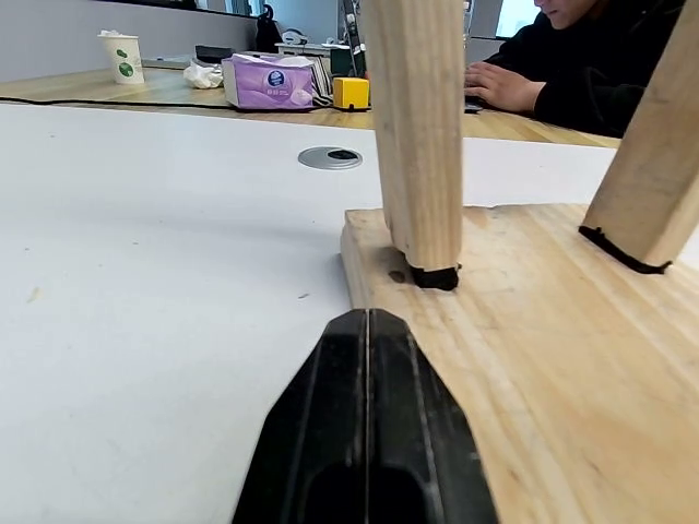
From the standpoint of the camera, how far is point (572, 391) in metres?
0.09

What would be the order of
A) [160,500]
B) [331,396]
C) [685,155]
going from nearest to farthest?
[331,396]
[160,500]
[685,155]

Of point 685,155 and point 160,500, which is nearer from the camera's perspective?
point 160,500

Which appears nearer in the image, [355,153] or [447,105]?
[447,105]

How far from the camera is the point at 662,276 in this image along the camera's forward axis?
13.3cm

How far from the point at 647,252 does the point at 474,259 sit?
66 millimetres

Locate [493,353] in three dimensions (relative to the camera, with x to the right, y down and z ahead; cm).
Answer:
(4.0, 2.0, 9.8)

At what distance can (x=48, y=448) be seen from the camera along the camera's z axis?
9.5 centimetres

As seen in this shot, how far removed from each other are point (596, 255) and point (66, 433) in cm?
20.5

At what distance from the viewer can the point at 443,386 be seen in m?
0.07

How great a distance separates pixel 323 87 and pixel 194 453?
67.8cm

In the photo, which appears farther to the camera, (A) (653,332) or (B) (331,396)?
(A) (653,332)

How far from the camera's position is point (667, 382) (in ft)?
0.31

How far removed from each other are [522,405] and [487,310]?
0.117 ft

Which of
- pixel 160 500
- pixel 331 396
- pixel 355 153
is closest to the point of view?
pixel 331 396

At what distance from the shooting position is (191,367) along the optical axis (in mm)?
120

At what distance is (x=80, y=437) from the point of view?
0.10 m

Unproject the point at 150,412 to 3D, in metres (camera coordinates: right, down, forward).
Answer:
(-0.067, 0.041, 0.106)

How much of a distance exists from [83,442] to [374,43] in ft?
0.48

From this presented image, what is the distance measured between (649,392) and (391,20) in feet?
0.41

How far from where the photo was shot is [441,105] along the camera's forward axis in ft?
0.32

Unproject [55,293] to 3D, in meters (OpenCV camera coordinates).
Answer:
(-0.134, 0.003, 0.146)

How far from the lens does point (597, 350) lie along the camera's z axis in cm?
10.2
